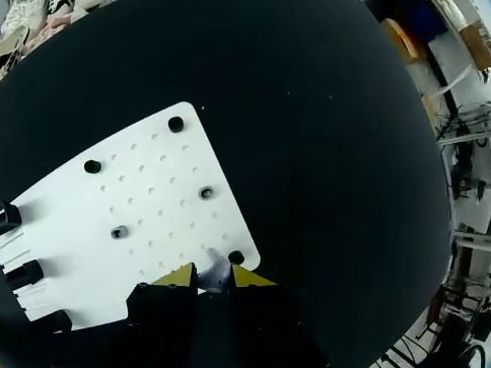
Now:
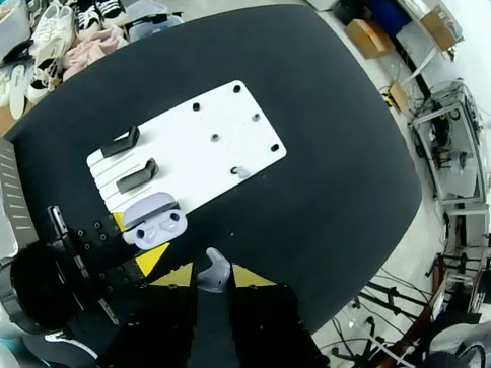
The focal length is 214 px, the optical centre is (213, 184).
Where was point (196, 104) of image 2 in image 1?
[91, 163]
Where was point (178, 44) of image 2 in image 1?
[102, 33]
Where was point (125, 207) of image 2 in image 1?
[27, 296]
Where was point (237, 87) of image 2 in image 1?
[177, 121]
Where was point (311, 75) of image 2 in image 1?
[345, 93]
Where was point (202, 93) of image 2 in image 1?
[115, 131]
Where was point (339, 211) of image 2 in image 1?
[334, 330]
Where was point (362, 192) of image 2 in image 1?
[378, 297]
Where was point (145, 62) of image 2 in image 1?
[50, 72]
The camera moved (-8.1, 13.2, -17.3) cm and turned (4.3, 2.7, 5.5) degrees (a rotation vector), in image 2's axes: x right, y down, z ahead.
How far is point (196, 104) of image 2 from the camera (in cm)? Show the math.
In image 1: (91, 163)
Lens distortion: too large to triangulate
Estimated depth ≈ 32.4 cm
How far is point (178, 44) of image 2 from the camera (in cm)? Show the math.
In image 1: (102, 33)
Lens distortion: too large to triangulate
Estimated depth ≈ 35.4 cm
